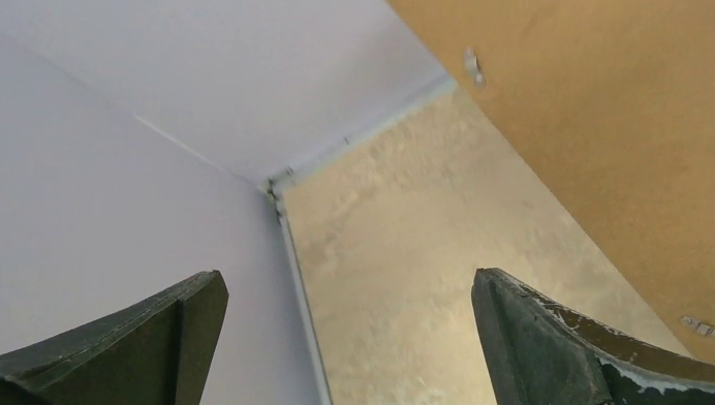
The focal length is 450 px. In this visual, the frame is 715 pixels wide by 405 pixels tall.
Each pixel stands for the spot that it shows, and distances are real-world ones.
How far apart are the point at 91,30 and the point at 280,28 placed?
176 millimetres

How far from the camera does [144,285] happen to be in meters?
0.397

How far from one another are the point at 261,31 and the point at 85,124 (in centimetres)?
19.6

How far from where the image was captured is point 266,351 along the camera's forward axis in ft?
1.594

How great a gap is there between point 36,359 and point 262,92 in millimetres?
487

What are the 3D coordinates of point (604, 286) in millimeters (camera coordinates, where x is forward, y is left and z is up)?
(396, -227, -77)

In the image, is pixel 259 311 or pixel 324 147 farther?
pixel 324 147

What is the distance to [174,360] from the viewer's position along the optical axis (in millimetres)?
111

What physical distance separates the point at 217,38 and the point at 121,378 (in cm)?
43.6

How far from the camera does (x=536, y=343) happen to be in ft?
0.327

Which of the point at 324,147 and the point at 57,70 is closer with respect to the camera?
the point at 57,70

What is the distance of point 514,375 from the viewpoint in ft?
0.376

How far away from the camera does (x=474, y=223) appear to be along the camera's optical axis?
0.479 metres

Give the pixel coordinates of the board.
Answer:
(631, 106)

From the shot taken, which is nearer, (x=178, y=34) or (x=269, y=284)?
(x=178, y=34)

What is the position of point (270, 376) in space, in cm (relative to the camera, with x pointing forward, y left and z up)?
(47.1, 9.2, -18.4)

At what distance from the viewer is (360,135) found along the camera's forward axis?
60.6 cm

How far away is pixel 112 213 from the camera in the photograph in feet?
1.338
